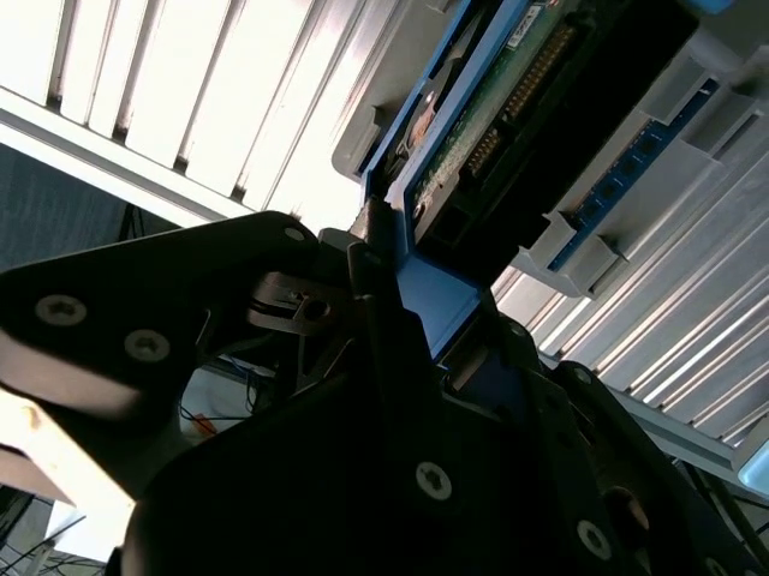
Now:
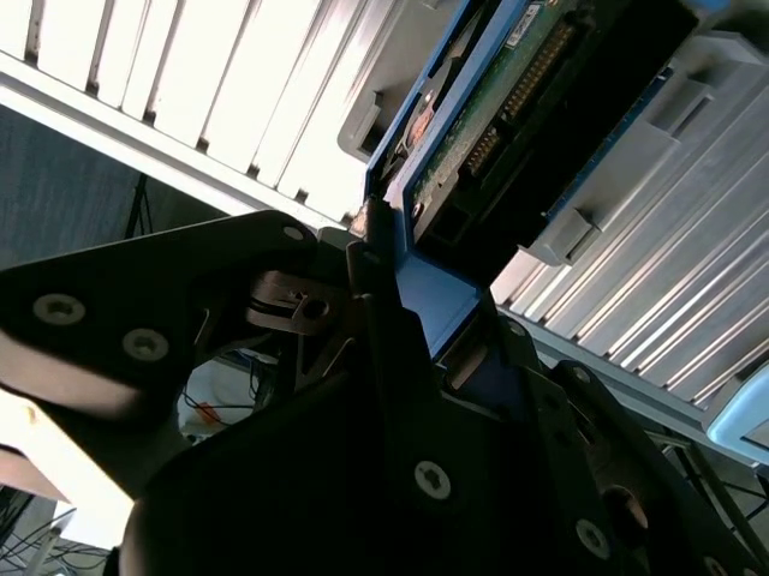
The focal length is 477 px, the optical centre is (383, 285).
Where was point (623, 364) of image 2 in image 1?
[645, 399]
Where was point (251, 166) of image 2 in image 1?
[236, 187]
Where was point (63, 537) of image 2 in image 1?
[56, 548]
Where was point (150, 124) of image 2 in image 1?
[121, 142]
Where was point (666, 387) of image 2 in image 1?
[692, 423]
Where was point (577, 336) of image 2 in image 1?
[597, 370]
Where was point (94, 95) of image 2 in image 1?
[56, 110]
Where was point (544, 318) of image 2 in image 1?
[561, 351]
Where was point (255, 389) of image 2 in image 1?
[252, 401]
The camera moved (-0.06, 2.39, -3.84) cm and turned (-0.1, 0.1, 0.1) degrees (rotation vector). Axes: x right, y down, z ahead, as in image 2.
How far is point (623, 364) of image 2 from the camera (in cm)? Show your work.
In image 1: (645, 399)
Lens distortion: small
Corrected for the turn = (645, 399) rotated by (0.1, -0.1, -0.1) degrees = (644, 398)
Shift in y = 398 - 364 = 34 px
Pixels from centre = 398 - 285 = 113 px
Depth = (focal length × move down - pixels from centre × move ahead) / shift = (477 × 2.39 - 113 × (-3.84)) / 34 = (1140.03 - (-433.92)) / 34 = 1573.95 / 34 = 46.3 cm
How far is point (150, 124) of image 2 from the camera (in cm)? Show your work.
In image 1: (121, 142)
Lens distortion: small
Corrected for the turn = (121, 142) rotated by (0.1, -0.1, -0.1) degrees = (120, 141)
Shift in x = 120 - 150 = -30 px
Pixels from centre = 120 - 383 = -263 px
Depth = (focal length × move right - pixels from centre × move ahead) / shift = (477 × (-0.06) - (-263) × (-3.84)) / (-30) = (-28.62 - 1009.92) / (-30) = -1038.54 / (-30) = 34.6 cm
